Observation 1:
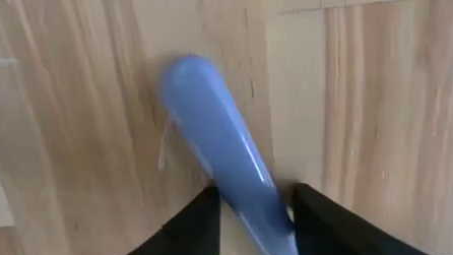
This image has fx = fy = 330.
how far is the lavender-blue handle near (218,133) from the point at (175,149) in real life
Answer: Approx. 1.4cm.
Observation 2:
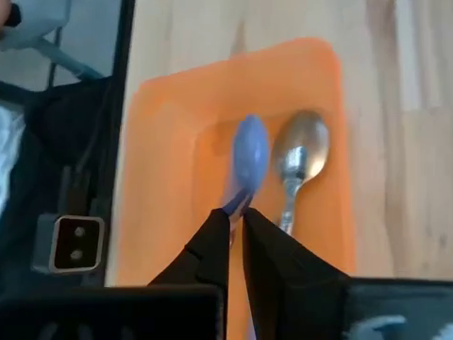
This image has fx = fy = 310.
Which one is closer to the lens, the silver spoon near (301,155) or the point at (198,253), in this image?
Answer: The point at (198,253).
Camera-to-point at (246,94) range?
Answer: Approx. 19.3cm.
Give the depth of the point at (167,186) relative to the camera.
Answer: Approx. 23.8cm.
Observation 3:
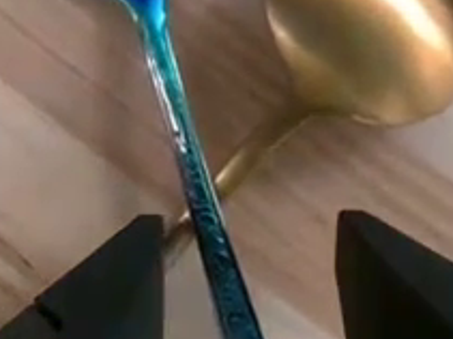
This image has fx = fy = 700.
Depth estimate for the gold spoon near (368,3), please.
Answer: Approx. 11.3cm.
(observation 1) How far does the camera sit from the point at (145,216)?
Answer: Approx. 9.8cm.
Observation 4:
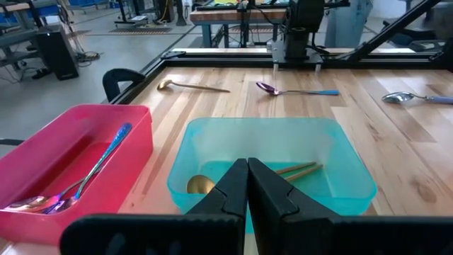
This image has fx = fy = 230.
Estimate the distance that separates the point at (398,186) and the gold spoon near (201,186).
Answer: Approx. 23.8cm.
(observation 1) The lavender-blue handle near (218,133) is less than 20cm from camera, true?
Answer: Yes.
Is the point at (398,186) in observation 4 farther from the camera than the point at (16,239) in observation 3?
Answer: Yes.
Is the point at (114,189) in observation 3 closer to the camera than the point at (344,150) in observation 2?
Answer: Yes.
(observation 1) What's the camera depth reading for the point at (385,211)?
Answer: Approx. 10.4cm.
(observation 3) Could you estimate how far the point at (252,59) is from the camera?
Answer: Approx. 12.4cm.
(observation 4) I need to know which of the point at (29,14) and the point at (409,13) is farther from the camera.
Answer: The point at (29,14).
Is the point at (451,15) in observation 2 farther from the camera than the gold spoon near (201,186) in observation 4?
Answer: No.
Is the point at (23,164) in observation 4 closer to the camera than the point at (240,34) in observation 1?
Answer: No.
